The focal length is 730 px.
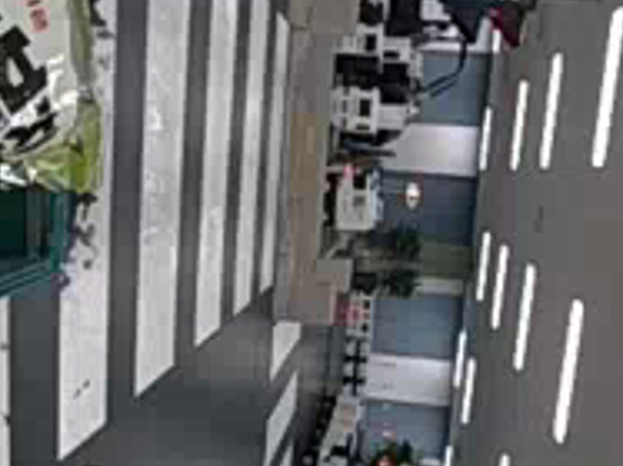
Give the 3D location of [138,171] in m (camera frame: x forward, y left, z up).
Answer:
(3.038, 0.730, 0.255)

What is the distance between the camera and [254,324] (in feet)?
19.349

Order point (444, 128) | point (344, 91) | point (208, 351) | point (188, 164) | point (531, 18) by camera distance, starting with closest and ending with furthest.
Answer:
point (188, 164)
point (208, 351)
point (344, 91)
point (531, 18)
point (444, 128)

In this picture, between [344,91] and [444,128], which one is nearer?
[344,91]

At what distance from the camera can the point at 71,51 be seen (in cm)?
35.3

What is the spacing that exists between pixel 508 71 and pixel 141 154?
33.996 feet

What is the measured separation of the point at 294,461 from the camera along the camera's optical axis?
9441mm

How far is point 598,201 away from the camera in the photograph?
20.247 feet

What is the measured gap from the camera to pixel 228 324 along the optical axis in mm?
4896

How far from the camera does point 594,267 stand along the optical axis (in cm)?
599.2

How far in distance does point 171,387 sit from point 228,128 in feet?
5.396

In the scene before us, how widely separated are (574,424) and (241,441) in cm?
276.3

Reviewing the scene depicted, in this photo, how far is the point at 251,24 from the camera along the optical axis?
4851mm

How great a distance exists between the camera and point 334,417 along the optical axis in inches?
484.21

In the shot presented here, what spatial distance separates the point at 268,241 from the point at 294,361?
9.479 ft

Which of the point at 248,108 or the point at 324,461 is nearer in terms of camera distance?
the point at 248,108

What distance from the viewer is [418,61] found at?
1033.3cm

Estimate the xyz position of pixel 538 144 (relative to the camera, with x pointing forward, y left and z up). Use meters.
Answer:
(9.025, -2.734, 1.053)

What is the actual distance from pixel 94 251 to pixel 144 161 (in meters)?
0.602

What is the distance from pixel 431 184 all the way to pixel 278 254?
862.1 cm

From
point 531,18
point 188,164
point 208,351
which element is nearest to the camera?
point 188,164

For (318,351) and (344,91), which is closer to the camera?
(344,91)

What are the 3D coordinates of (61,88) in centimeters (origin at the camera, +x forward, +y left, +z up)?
(35.8, 12.3, 7.1)
